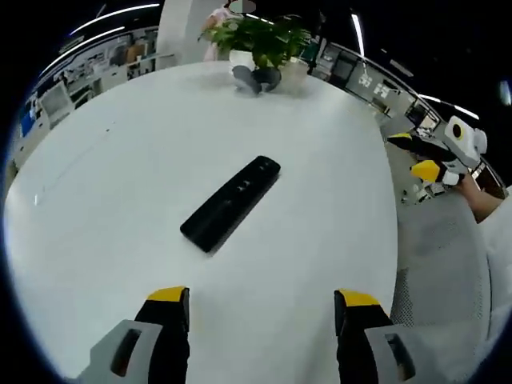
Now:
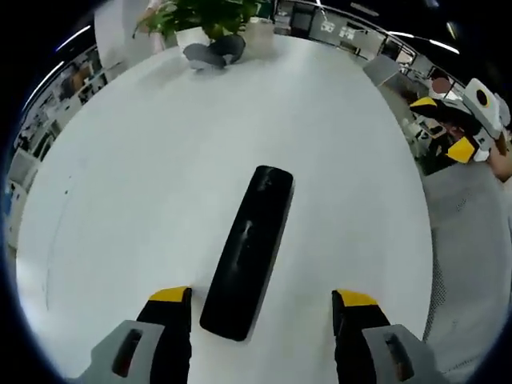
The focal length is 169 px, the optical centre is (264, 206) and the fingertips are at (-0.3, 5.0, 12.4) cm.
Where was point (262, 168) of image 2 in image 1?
[263, 157]
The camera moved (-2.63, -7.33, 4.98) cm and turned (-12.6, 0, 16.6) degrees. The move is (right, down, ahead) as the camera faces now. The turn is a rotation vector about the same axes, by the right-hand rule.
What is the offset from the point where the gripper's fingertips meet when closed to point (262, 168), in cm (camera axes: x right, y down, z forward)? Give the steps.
In image 1: (263, 157)
Lens distortion: small
Without the rotation = (263, 157) rotated by (12.6, 0, -16.6) degrees = (242, 116)
Shift in y = 116 - 168 = -52 px
Pixels from centre = 116 - 206 = -90 px
Depth = (focal length × move down - pixels from centre × move ahead) / shift = (169 × (-7.33) - (-90) × 4.98) / (-52) = (-1238.77 - (-448.2)) / (-52) = -790.57 / (-52) = 15.2 cm
Right of the camera = (x - centre x) × depth / focal length = (262 - 264) × 15.2 / 169 = -0.2 cm
Down from the camera = (y - centre y) × depth / focal length = (168 - 206) × 15.2 / 169 = -3.4 cm
From the fingertips = (right, down, depth) - fingertips = (-0.2, -3.4, 15.2) - (-0.3, 5.0, 12.4) = (0.1, -8.4, 2.8) cm
If I closed now, would that point be between the fingertips? no
